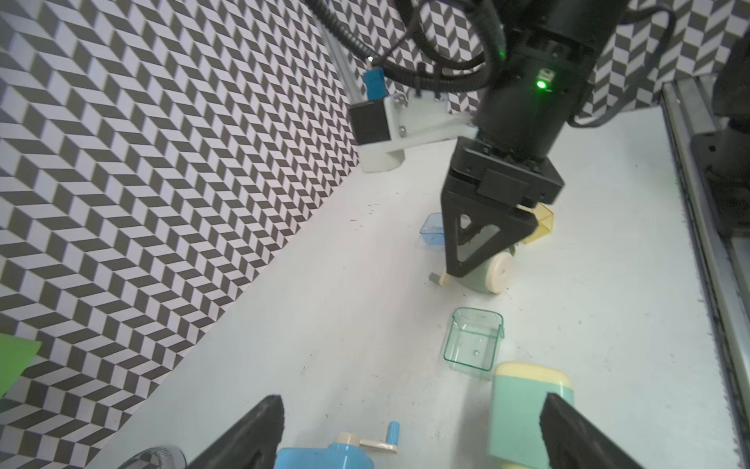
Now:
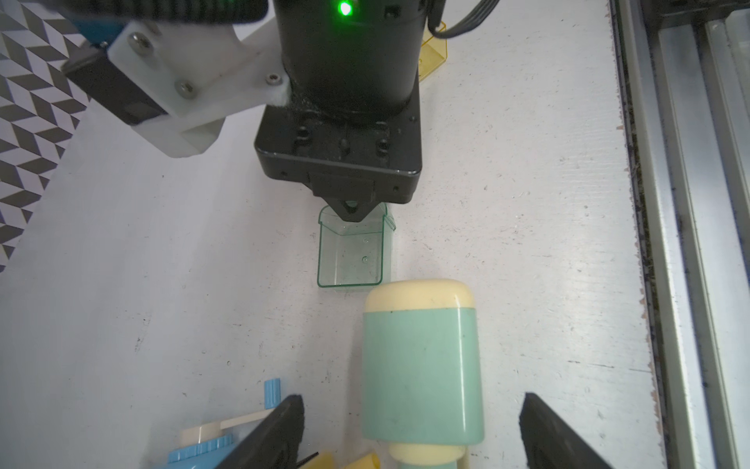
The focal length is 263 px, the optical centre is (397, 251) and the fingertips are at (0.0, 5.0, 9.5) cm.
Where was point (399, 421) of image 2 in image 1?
[519, 449]
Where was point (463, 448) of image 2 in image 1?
out of view
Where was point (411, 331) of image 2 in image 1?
[528, 392]
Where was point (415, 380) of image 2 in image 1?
[527, 427]
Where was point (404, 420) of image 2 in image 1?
[522, 450]
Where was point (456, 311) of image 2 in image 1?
[559, 387]
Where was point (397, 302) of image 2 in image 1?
[519, 372]
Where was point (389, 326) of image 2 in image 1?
[513, 386]
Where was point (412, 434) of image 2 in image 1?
[526, 460]
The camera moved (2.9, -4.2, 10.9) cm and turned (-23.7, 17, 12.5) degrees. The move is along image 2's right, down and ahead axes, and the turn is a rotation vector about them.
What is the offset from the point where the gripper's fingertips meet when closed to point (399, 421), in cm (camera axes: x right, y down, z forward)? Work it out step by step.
Same point in image 1: (519, 449)
Lens distortion: small
With the camera's turn undone = (519, 449) rotated by (23.7, -17, -12.5) degrees = (441, 289)
Parallax in y = 289 - 421 = -132 px
Pixels from centre = 289 - 251 = 38 px
Depth = (focal length * move down - pixels from centre * move ahead) / parallax = (263 * (-4.2) - 38 * 10.9) / (-132) = (-1104.6 - 414.2) / (-132) = -1518.8 / (-132) = 11.5 cm
Right of the camera ~ 0.0 cm
Down from the camera ~ 7.0 cm
Offset = (right, down, depth) - fingertips = (0.0, 7.0, 11.5) - (0.0, 5.0, 9.5) = (0.0, 2.0, 2.0) cm
Would the fingertips close on that exact spot? no
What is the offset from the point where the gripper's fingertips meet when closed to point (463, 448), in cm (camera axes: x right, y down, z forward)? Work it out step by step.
Same point in image 1: out of view, so can't triangulate
Estimated depth ~ 11.2 cm
Right of the camera ~ 2.7 cm
Down from the camera ~ 7.8 cm
Offset = (right, down, depth) - fingertips = (2.7, 7.8, 11.2) - (0.0, 5.0, 9.5) = (2.7, 2.8, 1.7) cm
Would the fingertips close on that exact spot? no
